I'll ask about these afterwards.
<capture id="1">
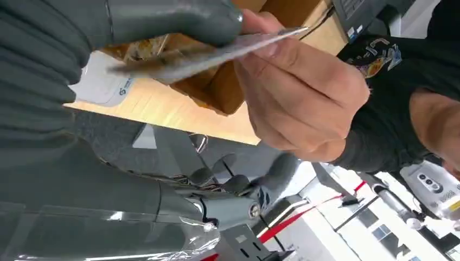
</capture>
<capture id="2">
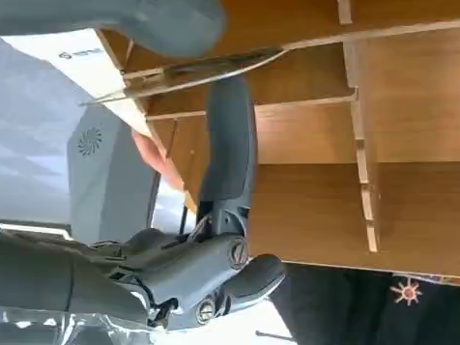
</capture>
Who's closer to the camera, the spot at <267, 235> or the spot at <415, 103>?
the spot at <415, 103>

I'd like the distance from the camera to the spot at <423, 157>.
roughly 24.3 cm

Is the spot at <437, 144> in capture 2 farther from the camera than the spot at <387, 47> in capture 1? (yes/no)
no

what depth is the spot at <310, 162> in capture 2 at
roughly 26.7 cm

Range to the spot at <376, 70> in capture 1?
roughly 61.3 cm

